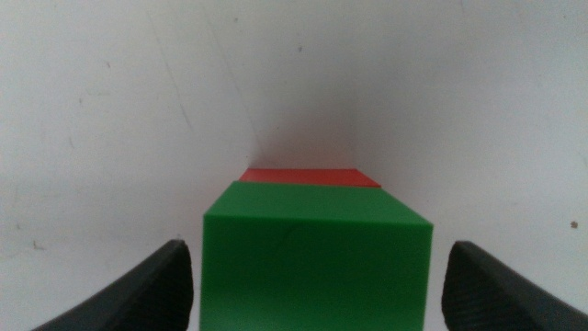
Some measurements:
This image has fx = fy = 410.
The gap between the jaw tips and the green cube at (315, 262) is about 2.1 cm.
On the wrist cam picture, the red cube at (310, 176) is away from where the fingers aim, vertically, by 0.8 cm up.
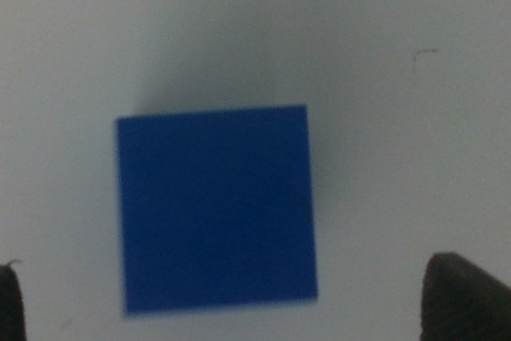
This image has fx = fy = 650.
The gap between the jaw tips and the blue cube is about 5.1 cm.
